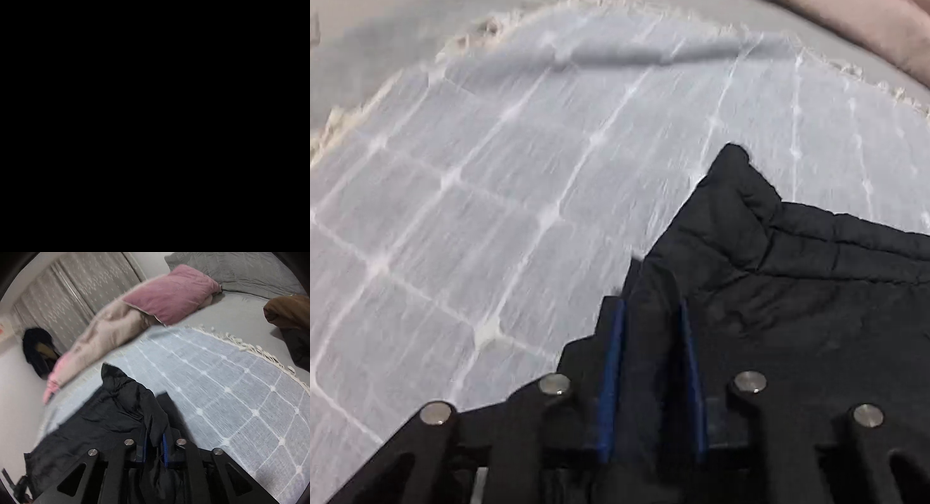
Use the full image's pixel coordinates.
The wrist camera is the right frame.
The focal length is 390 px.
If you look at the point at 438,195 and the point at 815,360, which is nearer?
the point at 815,360

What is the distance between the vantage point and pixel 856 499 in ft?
0.158

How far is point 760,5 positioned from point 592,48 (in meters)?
0.413

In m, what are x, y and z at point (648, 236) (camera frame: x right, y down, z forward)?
(0.015, -0.008, 0.204)

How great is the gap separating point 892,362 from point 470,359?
0.195 metres

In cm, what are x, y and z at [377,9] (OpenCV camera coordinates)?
(-77.1, -71.6, 85.2)

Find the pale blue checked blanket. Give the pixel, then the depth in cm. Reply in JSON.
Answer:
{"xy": [414, 220], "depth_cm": 19.1}

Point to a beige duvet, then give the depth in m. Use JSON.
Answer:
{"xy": [920, 41], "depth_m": 0.448}

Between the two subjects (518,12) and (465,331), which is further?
(518,12)

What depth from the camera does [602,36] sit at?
0.318 m

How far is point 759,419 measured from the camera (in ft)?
0.211

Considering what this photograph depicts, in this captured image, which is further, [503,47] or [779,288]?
[503,47]

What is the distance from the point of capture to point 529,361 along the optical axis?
16.0cm

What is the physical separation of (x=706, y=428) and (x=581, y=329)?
0.360ft

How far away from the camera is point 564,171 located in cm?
22.6

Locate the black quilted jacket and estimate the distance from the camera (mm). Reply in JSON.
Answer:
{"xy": [889, 353], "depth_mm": 152}

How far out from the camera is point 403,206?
7.63 inches

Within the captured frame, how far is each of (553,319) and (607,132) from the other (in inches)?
5.43

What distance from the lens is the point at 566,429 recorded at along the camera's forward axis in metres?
0.070

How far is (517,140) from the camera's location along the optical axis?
0.781 feet
